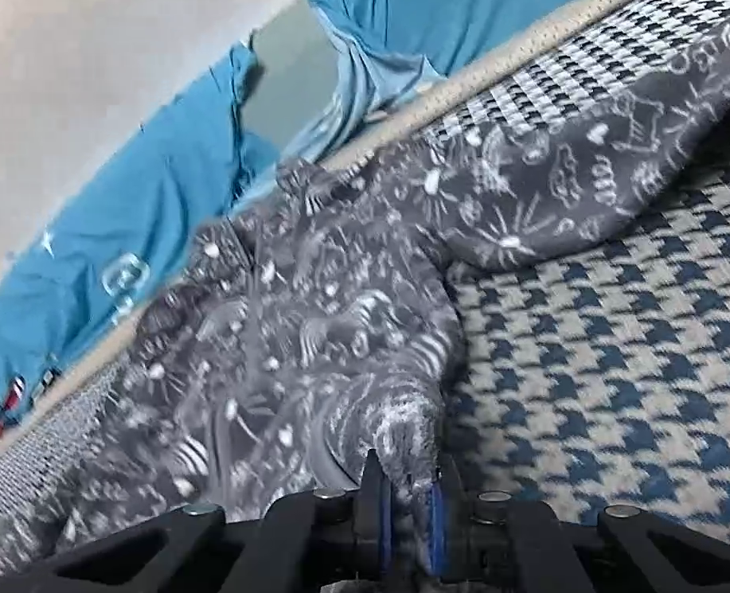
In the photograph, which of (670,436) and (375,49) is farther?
(375,49)

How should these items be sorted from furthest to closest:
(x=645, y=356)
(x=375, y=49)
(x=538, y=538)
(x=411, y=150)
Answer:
(x=375, y=49) > (x=411, y=150) > (x=645, y=356) > (x=538, y=538)

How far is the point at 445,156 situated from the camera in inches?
16.63

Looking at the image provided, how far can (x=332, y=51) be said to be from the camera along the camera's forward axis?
1.834 ft

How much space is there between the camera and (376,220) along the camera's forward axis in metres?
0.426

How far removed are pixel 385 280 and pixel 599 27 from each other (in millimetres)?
308

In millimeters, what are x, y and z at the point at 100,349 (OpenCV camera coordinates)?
(-340, 64, 711)

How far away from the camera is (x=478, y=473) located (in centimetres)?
24.7

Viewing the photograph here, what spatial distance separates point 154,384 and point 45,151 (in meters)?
0.442

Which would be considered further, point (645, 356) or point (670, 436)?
point (645, 356)

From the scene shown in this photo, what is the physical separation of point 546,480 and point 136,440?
13.13 inches

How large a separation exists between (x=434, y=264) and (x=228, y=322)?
0.229 metres

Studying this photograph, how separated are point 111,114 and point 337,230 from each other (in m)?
0.422

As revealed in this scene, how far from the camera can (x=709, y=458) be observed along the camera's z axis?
0.179 m

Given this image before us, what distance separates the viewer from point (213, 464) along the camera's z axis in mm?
359

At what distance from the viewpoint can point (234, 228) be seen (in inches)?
22.44

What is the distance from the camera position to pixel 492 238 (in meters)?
0.344

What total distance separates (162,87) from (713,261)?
2.098ft

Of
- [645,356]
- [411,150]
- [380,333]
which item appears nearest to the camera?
[645,356]

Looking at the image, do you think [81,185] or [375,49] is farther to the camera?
[81,185]

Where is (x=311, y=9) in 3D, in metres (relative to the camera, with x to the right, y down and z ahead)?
(-0.057, -0.291, 0.554)

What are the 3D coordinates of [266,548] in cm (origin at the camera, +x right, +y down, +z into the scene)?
(-1.4, 3.5, 7.7)

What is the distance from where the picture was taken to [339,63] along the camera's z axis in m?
0.552
